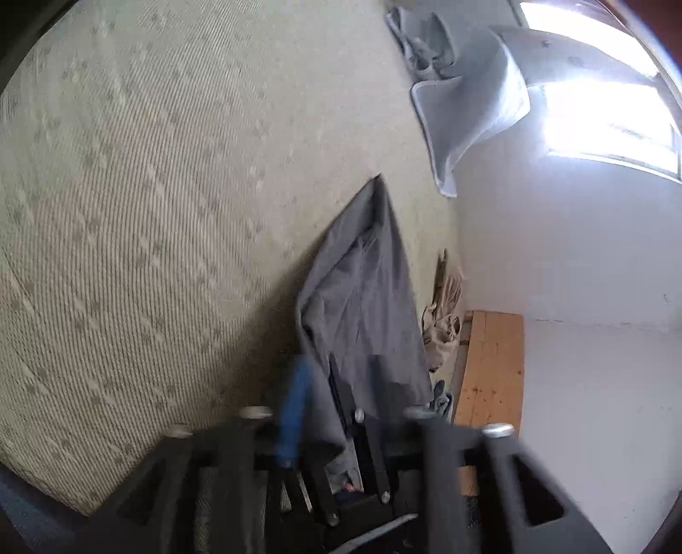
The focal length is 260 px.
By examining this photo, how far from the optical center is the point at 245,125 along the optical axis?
115 mm

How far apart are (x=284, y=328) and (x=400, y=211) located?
0.868 ft

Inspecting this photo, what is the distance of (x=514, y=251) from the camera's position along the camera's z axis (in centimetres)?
124.1

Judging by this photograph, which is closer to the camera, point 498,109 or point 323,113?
point 323,113

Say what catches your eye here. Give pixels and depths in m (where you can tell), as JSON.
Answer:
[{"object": "grey shirt", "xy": [362, 298]}, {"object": "patterned beige mattress", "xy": [149, 212], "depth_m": 0.079}]

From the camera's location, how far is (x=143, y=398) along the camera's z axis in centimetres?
7.7

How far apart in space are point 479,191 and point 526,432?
4.347 ft

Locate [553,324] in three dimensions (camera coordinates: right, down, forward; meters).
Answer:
(1.552, 0.206, 1.400)

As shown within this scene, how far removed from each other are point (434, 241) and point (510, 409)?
116.1 centimetres

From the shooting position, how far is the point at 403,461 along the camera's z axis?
0.06 m

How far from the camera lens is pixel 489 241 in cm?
128.0

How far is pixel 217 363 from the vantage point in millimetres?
112

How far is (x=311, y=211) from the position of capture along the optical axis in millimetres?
173

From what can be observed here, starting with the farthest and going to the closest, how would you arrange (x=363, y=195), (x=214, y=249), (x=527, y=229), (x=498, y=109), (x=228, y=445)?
1. (x=527, y=229)
2. (x=498, y=109)
3. (x=363, y=195)
4. (x=214, y=249)
5. (x=228, y=445)

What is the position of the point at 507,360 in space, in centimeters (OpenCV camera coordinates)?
(104.5, 39.6, 133.4)

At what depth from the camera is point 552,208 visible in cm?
97.6

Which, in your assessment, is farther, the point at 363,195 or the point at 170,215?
the point at 363,195

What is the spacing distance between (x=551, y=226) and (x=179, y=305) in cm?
160.1
